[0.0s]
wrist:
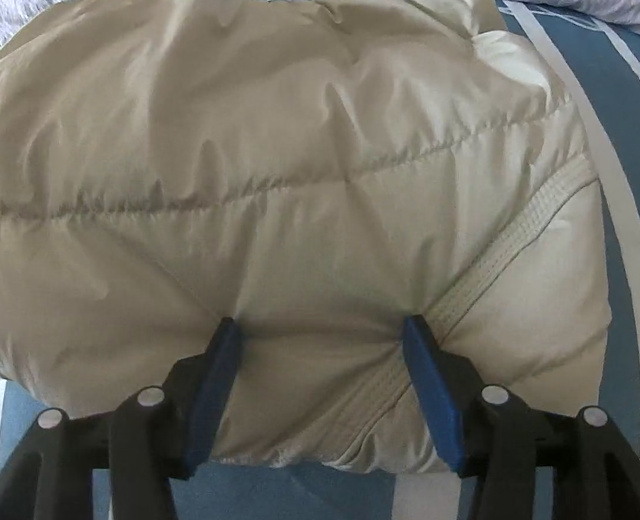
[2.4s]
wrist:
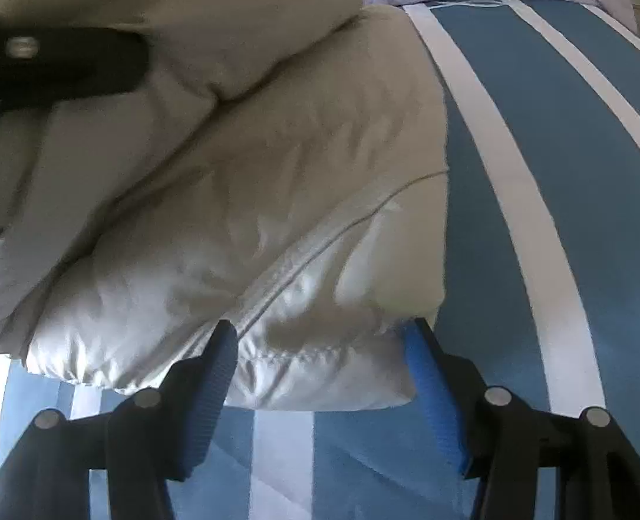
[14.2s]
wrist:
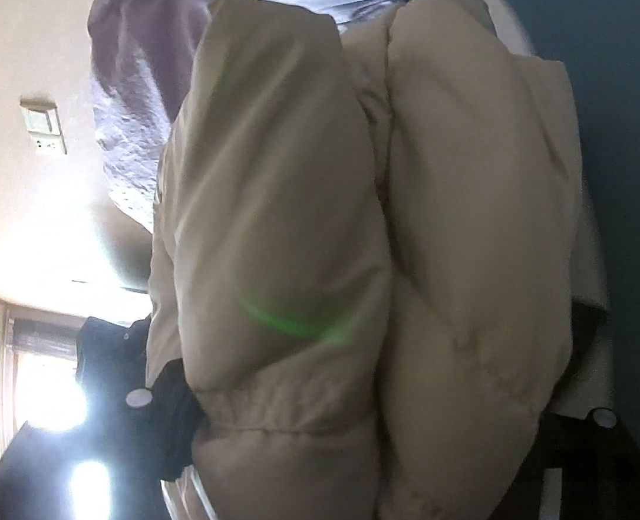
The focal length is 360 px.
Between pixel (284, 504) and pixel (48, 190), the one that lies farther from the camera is pixel (48, 190).
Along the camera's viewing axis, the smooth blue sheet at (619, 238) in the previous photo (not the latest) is 14.9 cm out.
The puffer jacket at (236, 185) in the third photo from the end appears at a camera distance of 11.2 cm.
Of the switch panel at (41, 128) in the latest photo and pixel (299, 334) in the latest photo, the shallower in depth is pixel (299, 334) in the latest photo.
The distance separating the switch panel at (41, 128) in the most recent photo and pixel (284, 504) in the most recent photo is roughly 77.6 cm.
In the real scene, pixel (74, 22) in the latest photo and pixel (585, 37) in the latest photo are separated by 55.5 cm, point to point.
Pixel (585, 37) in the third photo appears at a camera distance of 10.8 cm.
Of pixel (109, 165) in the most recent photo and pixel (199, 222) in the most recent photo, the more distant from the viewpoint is pixel (109, 165) in the most recent photo.
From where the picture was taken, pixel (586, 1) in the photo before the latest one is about 29.4 cm away.
